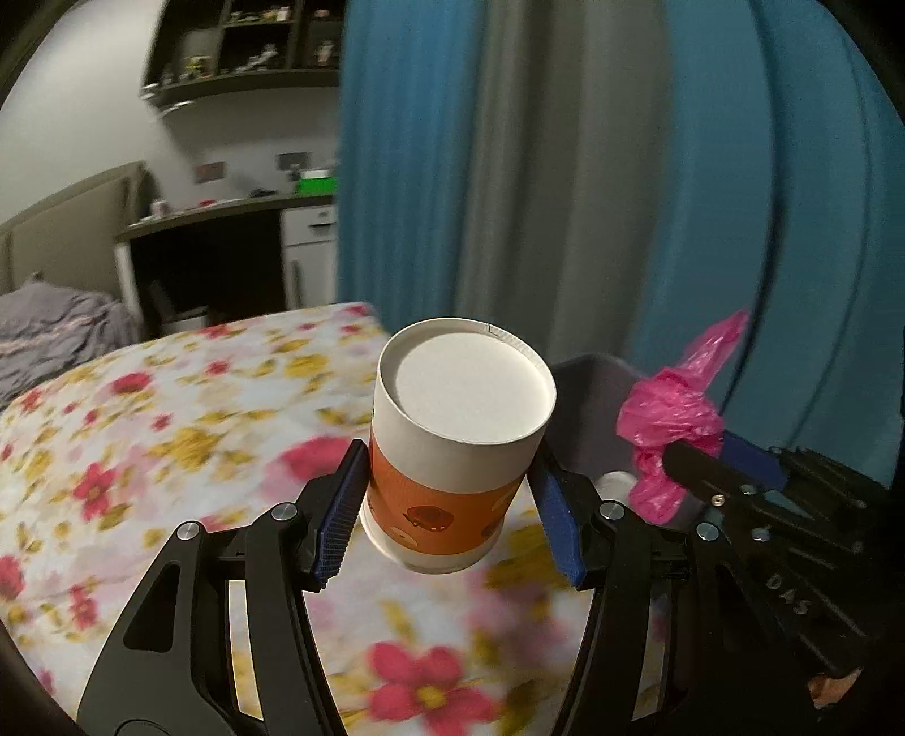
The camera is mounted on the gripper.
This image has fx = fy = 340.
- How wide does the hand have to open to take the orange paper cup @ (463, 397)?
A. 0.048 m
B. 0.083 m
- A.
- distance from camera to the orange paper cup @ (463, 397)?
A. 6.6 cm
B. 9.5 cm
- B.
